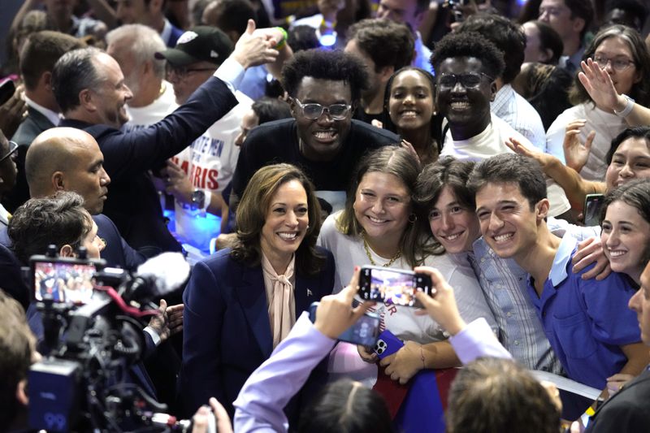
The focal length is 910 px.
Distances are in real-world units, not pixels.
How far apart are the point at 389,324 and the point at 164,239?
1370 mm

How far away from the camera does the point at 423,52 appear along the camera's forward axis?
6707mm

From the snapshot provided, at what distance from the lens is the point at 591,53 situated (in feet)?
16.2

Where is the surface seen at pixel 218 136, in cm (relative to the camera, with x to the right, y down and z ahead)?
(-62, -47, 525)

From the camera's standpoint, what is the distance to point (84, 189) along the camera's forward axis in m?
4.09

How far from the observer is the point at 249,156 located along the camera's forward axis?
438cm

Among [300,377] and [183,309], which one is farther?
[183,309]

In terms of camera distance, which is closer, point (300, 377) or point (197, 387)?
point (300, 377)

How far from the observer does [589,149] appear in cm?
454

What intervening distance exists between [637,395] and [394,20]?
431cm

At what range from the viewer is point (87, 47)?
5.45 m

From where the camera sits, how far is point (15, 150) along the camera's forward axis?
4180mm

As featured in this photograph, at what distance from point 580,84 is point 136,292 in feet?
10.6

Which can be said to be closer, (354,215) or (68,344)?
(68,344)

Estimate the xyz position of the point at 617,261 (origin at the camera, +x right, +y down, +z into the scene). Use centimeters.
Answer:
(104, 16, 321)

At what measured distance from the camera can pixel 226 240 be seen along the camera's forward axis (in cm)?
436

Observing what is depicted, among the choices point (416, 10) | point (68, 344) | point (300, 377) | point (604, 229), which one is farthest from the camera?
point (416, 10)

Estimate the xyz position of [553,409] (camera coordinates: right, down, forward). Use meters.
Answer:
(0.56, 0.47, 2.22)

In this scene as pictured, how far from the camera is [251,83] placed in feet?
20.4

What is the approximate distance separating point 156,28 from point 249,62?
3.21 meters

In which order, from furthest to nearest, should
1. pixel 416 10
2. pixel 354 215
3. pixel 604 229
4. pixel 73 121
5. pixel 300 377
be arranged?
pixel 416 10, pixel 73 121, pixel 354 215, pixel 604 229, pixel 300 377

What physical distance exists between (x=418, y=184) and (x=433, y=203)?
111 mm

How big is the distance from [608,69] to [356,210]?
182cm
